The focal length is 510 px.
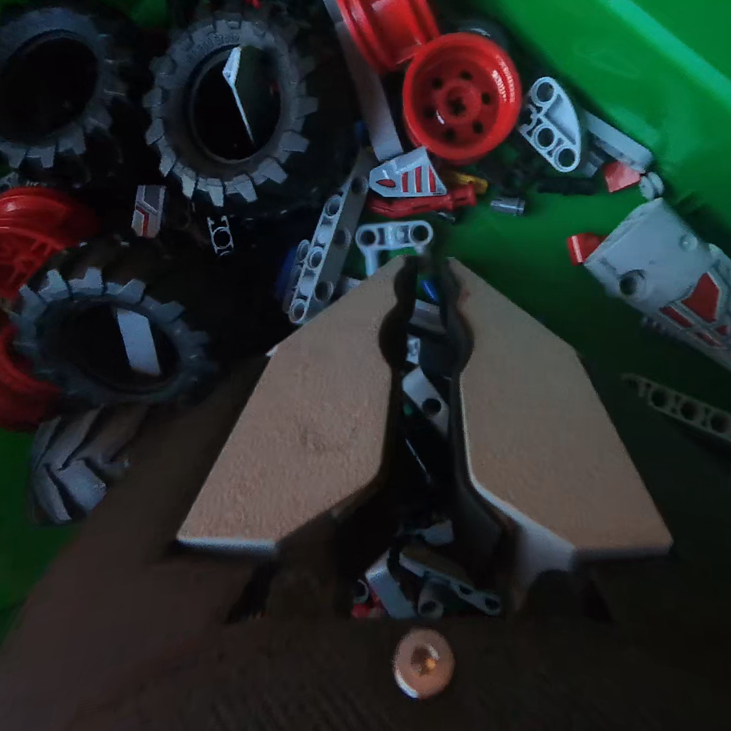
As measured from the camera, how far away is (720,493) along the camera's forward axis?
6.7 cm

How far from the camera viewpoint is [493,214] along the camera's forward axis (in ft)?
0.47

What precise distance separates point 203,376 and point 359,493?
0.271ft

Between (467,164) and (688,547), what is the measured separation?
11.2 centimetres

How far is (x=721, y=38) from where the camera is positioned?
0.246 ft

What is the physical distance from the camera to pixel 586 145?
4.89 inches

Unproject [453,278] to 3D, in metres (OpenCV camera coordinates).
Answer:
(0.022, -0.021, 0.116)

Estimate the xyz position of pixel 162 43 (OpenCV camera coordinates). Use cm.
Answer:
(-6.0, -9.9, 15.2)

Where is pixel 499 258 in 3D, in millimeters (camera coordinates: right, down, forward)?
(41, -33, 144)

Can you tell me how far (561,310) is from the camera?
0.14 m

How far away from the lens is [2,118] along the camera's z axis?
0.15 meters

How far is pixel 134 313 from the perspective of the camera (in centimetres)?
14.9

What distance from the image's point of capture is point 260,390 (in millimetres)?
92

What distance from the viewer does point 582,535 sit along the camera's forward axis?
0.07 m
